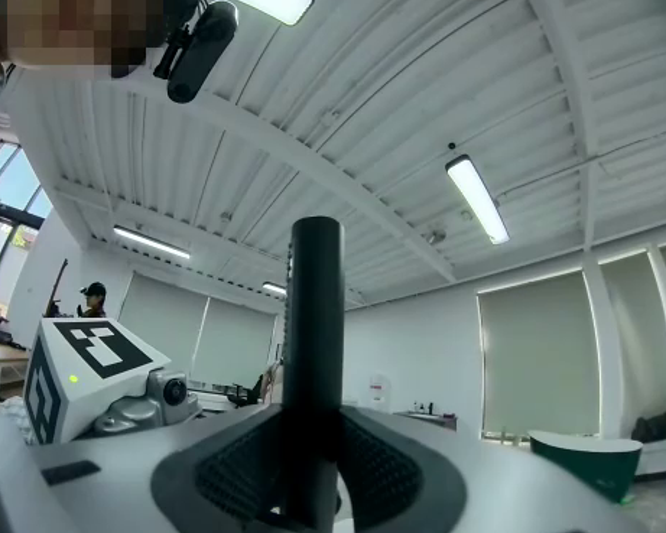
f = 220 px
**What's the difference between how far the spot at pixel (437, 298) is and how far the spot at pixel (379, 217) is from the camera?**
144 cm.

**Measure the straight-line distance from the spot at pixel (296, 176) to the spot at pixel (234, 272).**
287 cm.

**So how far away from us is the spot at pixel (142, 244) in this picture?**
329 cm.

